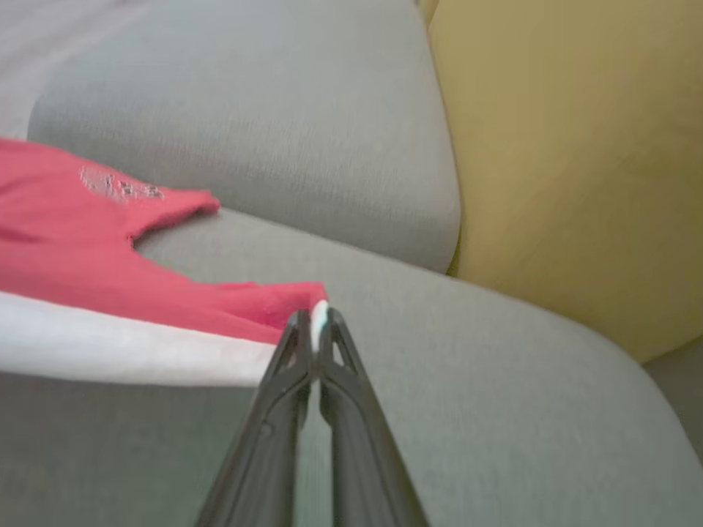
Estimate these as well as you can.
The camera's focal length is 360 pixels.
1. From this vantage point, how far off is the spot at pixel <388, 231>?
Roughly 44.6 cm.
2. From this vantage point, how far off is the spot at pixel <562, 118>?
Roughly 43.7 cm.
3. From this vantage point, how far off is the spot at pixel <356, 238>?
Roughly 43.6 cm.
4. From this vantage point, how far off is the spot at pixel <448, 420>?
Roughly 24.0 cm.
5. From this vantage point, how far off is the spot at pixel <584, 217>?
Roughly 38.5 cm.
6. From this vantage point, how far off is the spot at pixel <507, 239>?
Roughly 46.7 cm.
